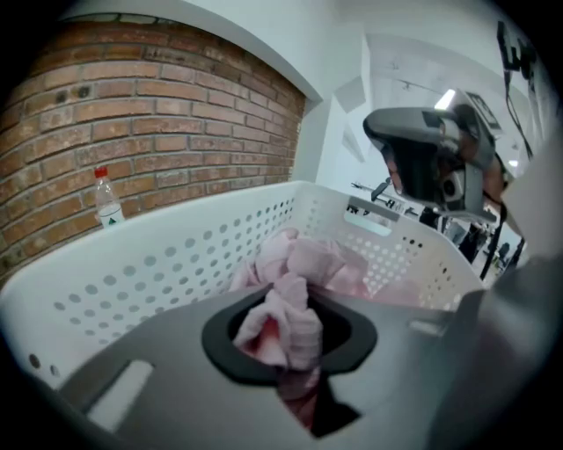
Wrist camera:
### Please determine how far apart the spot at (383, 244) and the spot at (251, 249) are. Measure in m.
Around 0.199 metres.

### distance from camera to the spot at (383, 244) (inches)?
Around 7.0 inches.

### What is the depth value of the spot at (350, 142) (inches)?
Around 77.0 inches.

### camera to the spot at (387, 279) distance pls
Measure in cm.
Around 18.0 centimetres.

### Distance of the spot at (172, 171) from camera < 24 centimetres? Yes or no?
No.

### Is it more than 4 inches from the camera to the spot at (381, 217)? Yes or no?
Yes.

